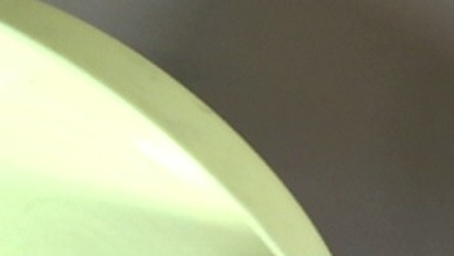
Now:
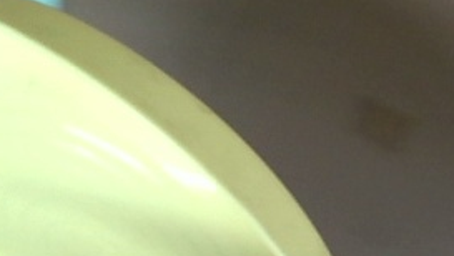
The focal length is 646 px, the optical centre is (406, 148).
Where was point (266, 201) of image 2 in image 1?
moved
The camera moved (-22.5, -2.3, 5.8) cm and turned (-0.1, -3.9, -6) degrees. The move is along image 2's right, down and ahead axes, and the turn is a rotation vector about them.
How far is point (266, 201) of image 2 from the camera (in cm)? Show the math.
Same point in image 1: it moved, so can't triangulate
Estimated depth ≈ 12.9 cm
